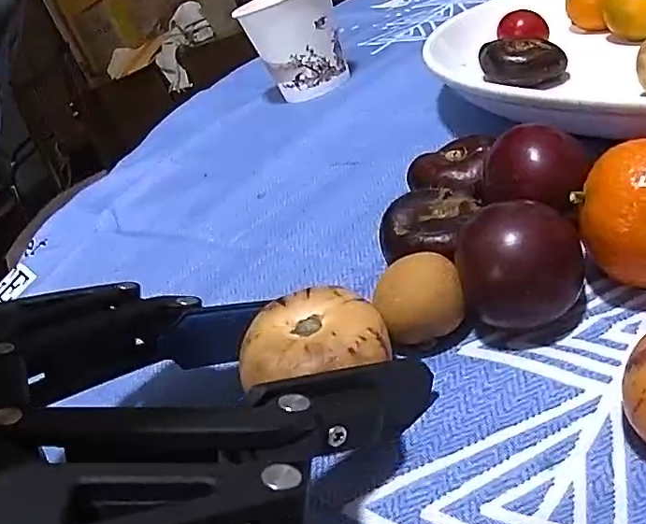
**Which is farther away in this picture, the spot at (491, 195) or the spot at (380, 61)? Return JSON.**
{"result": "spot at (380, 61)"}

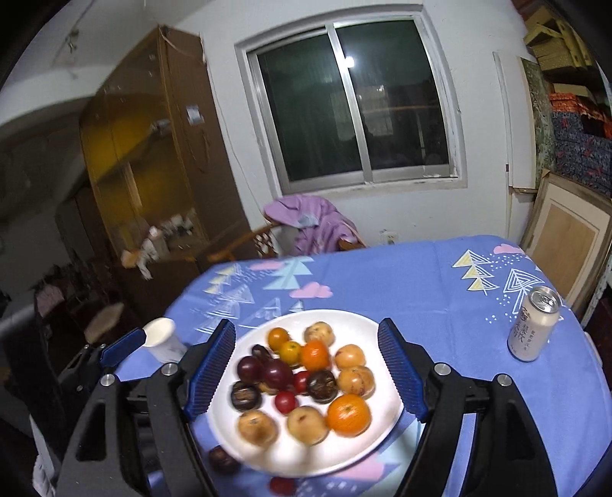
**Which is farther away in this picture, the spot at (198, 88) or the spot at (461, 343)? Return JSON.**
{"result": "spot at (198, 88)"}

